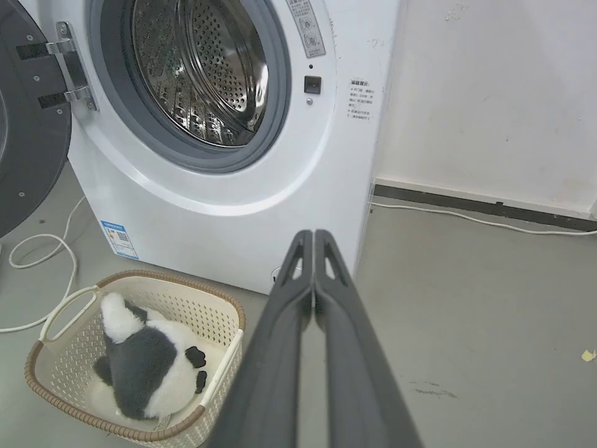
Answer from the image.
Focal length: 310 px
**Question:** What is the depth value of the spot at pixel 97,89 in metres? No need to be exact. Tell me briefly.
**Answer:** Looks like 0.52 m.

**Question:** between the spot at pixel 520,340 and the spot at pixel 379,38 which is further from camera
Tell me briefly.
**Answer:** The spot at pixel 520,340.

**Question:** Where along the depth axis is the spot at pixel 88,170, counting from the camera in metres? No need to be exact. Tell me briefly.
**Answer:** Around 0.62 m.

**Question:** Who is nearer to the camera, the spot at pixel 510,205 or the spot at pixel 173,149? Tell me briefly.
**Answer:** the spot at pixel 173,149

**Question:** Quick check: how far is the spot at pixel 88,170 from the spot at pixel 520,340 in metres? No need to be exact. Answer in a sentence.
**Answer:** My estimate is 0.97 m.

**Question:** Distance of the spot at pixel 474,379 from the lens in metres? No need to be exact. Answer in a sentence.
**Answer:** It's 0.57 m away.

